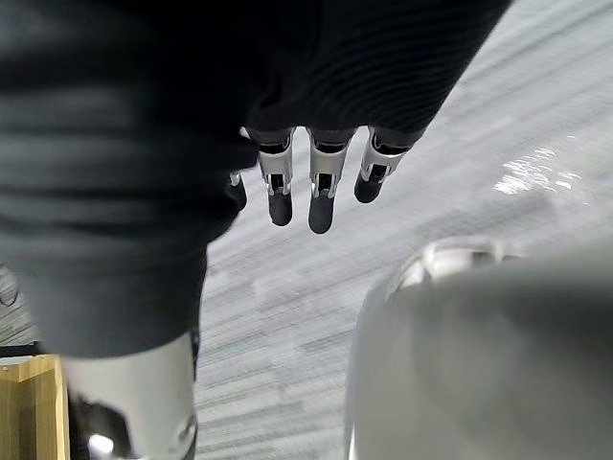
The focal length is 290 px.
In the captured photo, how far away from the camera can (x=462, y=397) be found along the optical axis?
0.139 meters

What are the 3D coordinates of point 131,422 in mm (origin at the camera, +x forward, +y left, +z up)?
(49, 28, -31)

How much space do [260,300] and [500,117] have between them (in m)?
0.609

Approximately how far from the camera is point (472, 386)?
137 mm

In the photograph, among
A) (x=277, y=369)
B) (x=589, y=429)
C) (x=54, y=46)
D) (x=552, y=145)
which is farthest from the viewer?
(x=277, y=369)

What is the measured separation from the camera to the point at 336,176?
0.447 feet

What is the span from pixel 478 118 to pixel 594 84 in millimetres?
176

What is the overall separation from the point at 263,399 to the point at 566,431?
0.618 meters

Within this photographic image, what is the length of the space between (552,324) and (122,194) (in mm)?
184

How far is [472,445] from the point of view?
12.8cm

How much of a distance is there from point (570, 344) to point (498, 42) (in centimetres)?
66.0

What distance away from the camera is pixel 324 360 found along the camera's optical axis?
584mm

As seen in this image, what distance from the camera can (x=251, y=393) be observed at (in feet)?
2.138

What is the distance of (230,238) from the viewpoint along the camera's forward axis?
0.770 meters

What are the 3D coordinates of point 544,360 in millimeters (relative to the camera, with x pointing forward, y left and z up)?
(126, -108, -53)

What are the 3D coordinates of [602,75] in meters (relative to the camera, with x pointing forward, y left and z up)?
(0.465, -0.509, 0.274)

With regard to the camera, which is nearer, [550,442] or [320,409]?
[550,442]

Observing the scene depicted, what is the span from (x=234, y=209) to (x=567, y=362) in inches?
6.09

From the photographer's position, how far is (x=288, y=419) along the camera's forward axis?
0.596 metres

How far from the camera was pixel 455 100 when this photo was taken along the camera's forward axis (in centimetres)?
56.5

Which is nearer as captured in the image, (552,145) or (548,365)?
(548,365)

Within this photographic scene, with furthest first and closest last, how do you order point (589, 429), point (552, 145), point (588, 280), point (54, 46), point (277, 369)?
point (277, 369), point (552, 145), point (588, 280), point (589, 429), point (54, 46)

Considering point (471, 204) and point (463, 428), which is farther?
point (471, 204)
